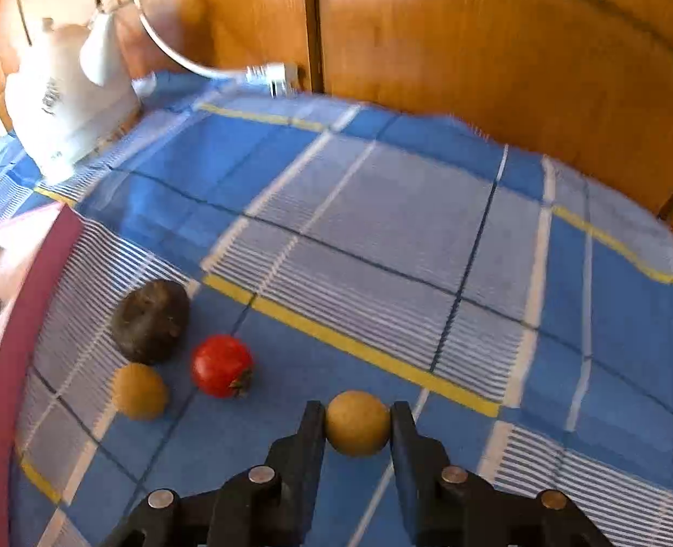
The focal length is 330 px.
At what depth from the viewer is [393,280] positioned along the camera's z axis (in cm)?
17.1

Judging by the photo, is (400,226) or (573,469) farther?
(400,226)

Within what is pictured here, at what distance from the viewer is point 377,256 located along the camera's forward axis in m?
0.180

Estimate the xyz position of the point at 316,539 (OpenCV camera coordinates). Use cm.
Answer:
(-1.0, 10.5, 10.2)

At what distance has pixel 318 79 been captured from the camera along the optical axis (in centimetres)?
31.8

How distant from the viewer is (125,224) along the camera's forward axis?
0.202 meters

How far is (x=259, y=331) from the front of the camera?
15.7cm

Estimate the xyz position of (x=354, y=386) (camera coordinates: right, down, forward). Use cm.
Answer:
(0.8, 4.9, 14.0)

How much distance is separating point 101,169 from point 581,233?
1.361 feet

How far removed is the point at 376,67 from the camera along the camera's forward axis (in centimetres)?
27.8

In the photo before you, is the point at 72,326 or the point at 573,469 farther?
the point at 72,326

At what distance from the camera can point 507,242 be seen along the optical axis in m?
0.184

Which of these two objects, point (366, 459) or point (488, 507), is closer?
point (488, 507)

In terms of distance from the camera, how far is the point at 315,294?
0.167m

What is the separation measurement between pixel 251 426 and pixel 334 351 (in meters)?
0.051

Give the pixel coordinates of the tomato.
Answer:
[222, 366]

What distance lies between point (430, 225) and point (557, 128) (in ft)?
0.591

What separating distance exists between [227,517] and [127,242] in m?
0.195
